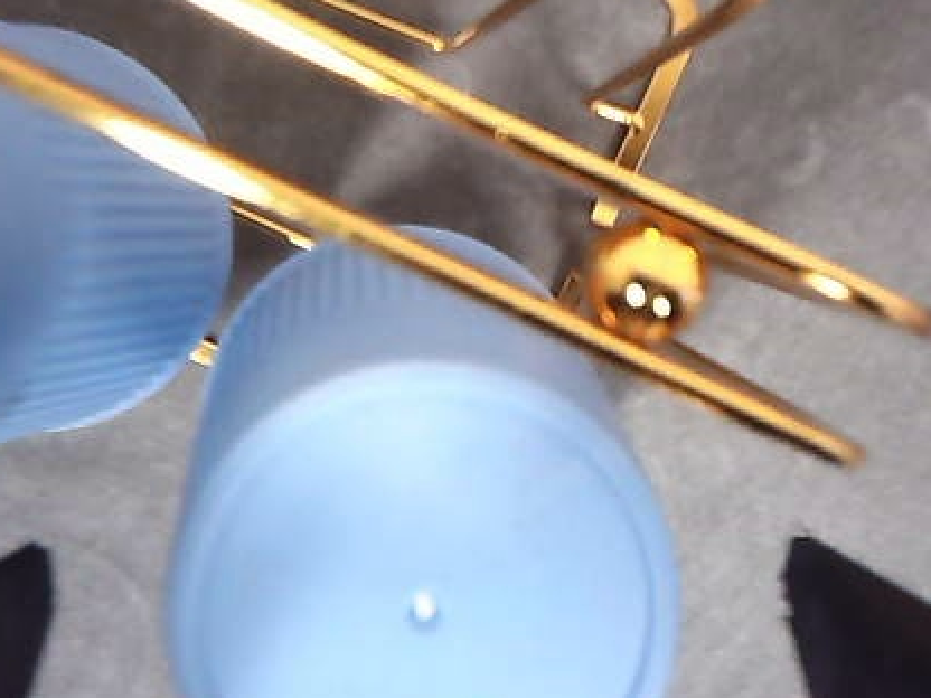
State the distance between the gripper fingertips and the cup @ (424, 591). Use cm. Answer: roughly 1.4 centimetres
